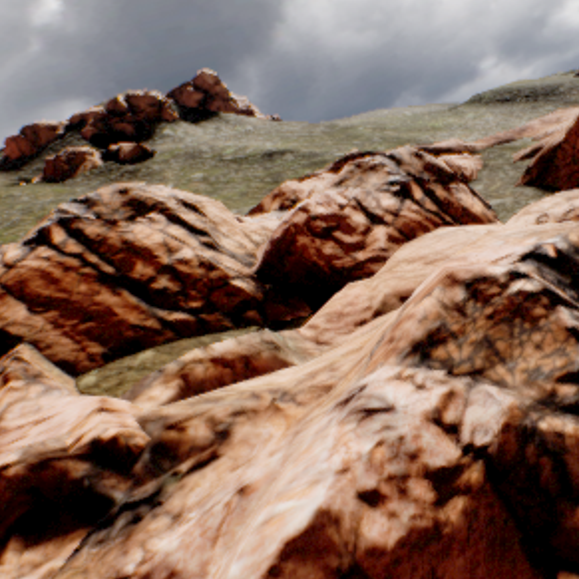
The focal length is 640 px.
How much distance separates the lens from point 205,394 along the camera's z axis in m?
21.8

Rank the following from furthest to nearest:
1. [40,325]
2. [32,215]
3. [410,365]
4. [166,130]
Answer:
[166,130] → [32,215] → [40,325] → [410,365]

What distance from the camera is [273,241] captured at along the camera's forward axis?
106 ft

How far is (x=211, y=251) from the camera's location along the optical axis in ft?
113

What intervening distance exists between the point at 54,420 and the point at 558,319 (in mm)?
16224

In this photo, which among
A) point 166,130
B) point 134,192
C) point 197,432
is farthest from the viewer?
point 166,130

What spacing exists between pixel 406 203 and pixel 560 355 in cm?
2381

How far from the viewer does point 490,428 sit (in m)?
10.3

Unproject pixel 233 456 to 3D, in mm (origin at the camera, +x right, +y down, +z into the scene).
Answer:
(-1248, 4174, 16561)

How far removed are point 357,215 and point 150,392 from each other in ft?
52.7

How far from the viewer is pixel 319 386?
17.3 metres

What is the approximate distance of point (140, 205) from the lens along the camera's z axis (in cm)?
3650

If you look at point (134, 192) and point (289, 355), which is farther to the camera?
point (134, 192)

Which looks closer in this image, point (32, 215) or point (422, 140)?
point (32, 215)

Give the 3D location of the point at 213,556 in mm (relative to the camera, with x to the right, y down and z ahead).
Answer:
(-1358, 5217, 13055)

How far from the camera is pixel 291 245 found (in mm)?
32035

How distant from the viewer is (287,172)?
65.3m

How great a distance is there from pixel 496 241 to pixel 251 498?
899 centimetres

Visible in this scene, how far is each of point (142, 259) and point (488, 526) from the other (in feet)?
84.5

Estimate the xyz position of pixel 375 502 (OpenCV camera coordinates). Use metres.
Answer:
(1.31, 3.18, 9.44)

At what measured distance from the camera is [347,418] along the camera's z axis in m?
11.8

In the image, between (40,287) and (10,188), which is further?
(10,188)

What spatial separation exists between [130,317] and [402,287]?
12.6 meters
